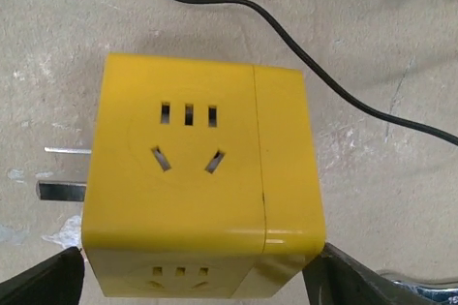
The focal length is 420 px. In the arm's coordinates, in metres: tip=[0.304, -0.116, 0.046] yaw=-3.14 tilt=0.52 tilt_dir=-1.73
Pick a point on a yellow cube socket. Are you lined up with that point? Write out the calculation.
Yellow cube socket: at (203, 220)
Where the gripper would land: (200, 249)
Error right in the image: about -0.002 m
Error up in the image: about 0.030 m
Image right, in the arm's axes = (cos(yaw), sin(yaw)) = (cos(-3.14), sin(-3.14)) = (-1.000, -0.002)
Image up, in the arm's axes = (-sin(yaw), cos(yaw)) = (0.002, -1.000)
Move = error right * image right + error up * image up = -0.002 * (-1.000, -0.002) + 0.030 * (0.002, -1.000) = (0.002, -0.030) m
Target = tip + move = (0.304, -0.116) + (0.002, -0.030) = (0.306, -0.146) m
Distance to move = sqrt(0.002^2 + (-0.030)^2) = 0.030 m
Lined up (within 0.02 m)? 0.030 >= 0.02, so no
